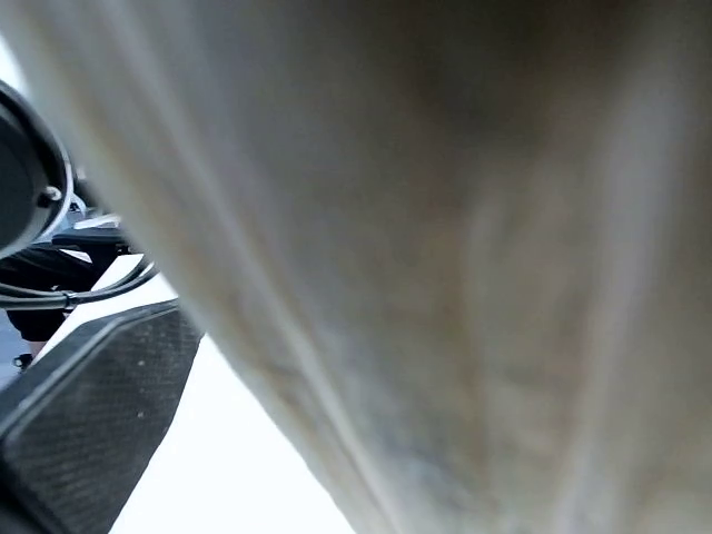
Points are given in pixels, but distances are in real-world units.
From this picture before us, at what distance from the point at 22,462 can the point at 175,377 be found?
0.03 meters

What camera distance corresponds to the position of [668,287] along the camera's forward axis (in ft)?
0.37

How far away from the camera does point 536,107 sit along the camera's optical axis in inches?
3.76

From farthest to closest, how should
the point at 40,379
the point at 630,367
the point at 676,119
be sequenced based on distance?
the point at 630,367 > the point at 676,119 > the point at 40,379

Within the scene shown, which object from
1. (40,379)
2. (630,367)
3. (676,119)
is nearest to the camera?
(40,379)

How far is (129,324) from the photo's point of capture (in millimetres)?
73

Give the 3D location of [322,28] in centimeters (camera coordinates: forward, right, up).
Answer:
(6.5, -0.9, 4.9)

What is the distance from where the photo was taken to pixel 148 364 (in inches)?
3.00

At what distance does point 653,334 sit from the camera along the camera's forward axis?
11.7cm

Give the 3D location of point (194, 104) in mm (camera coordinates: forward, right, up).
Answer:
(61, -32, 32)

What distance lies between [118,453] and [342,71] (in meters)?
0.10

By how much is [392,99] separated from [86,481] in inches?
4.53

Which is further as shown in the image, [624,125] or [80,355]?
[624,125]

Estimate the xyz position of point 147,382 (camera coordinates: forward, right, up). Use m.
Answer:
(0.076, -0.050, -0.022)

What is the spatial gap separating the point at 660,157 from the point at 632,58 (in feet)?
0.09

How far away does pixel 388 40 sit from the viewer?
0.06m

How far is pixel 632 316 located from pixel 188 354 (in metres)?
0.14

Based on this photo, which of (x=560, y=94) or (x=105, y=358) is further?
(x=560, y=94)

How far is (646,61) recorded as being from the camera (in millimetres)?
88

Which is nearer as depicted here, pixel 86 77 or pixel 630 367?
pixel 86 77

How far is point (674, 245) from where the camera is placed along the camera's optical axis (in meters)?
0.11

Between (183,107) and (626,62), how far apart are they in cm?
11.0

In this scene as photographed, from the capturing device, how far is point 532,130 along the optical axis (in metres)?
0.10
